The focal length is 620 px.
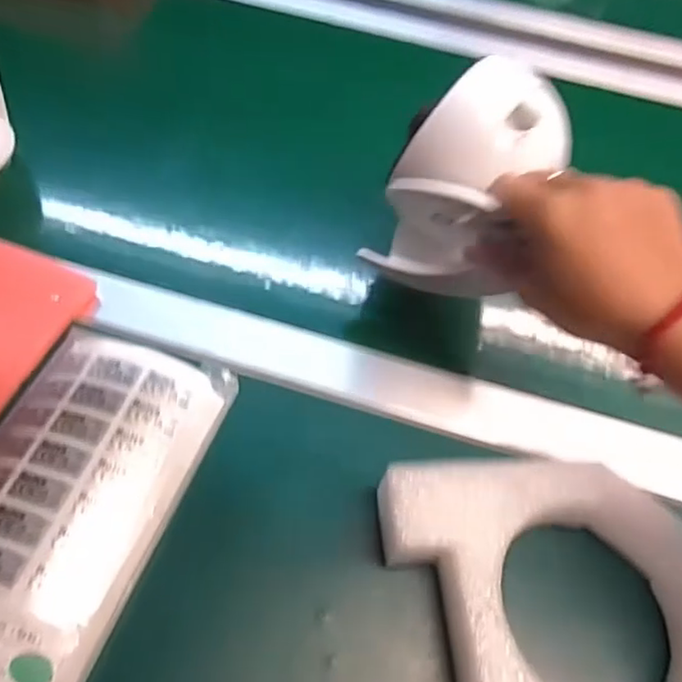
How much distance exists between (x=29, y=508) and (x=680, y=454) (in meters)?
0.375

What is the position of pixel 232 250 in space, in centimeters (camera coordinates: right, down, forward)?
(-13.6, -11.4, 76.3)

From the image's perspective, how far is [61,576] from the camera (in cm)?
29.8

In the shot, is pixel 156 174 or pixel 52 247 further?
pixel 156 174

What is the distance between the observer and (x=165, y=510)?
343 millimetres

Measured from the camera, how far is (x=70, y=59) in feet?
2.033

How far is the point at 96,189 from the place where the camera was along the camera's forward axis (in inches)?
25.82

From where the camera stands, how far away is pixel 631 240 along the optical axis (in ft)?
0.955

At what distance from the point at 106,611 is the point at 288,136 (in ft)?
1.990

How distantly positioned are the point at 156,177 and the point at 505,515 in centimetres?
55.5

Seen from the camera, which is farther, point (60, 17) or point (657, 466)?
point (60, 17)

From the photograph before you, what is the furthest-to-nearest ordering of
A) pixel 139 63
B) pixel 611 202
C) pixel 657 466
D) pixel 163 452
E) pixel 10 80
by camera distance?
pixel 139 63 → pixel 10 80 → pixel 657 466 → pixel 163 452 → pixel 611 202

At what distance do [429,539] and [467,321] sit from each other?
0.212 metres

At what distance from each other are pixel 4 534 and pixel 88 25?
545mm

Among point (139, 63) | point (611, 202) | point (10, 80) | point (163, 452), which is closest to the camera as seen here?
point (611, 202)

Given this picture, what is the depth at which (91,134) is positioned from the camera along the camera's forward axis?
2.119ft

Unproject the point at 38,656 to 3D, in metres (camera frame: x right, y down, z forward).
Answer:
(-0.135, 0.140, 0.279)

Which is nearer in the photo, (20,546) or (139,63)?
(20,546)

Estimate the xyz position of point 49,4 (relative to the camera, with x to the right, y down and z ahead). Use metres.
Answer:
(-0.295, -0.340, 0.604)

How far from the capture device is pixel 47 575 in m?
0.296

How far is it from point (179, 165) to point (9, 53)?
0.668 ft

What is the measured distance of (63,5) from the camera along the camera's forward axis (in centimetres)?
61.4

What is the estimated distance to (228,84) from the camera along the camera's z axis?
2.395ft
